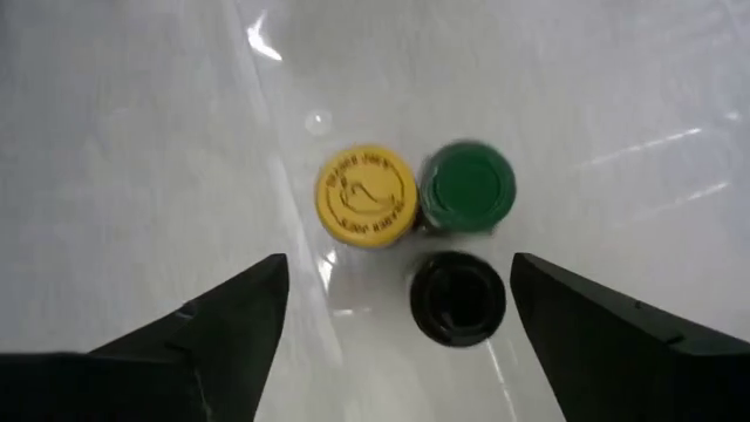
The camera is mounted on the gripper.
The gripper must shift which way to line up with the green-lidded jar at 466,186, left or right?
right
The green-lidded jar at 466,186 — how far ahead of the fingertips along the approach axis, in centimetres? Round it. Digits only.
8
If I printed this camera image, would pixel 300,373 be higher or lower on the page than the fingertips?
Lower
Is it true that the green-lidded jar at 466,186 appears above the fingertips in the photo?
Yes
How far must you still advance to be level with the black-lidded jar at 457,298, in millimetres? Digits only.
60
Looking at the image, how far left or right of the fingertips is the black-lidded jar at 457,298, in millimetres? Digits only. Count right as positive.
30
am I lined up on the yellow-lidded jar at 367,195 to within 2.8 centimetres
Yes
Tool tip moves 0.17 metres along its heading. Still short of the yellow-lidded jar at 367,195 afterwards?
No
